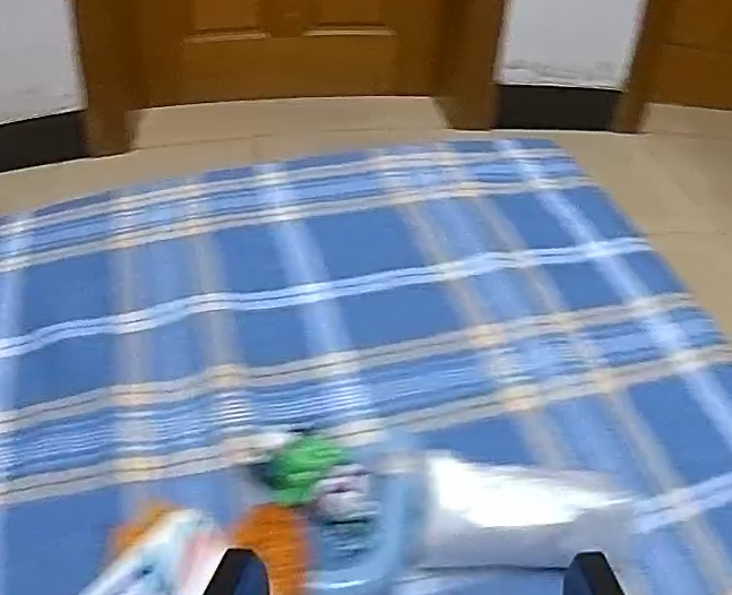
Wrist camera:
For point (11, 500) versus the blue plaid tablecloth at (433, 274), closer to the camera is point (11, 500).
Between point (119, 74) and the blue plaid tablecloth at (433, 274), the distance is 148.8 centimetres.
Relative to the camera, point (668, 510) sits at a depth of 23.5 centimetres.
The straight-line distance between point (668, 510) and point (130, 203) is 32.2 centimetres.
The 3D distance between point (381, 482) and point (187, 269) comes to 16.3 centimetres.
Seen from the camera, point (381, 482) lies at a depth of 22.9 centimetres.
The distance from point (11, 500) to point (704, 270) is 138.3 centimetres.
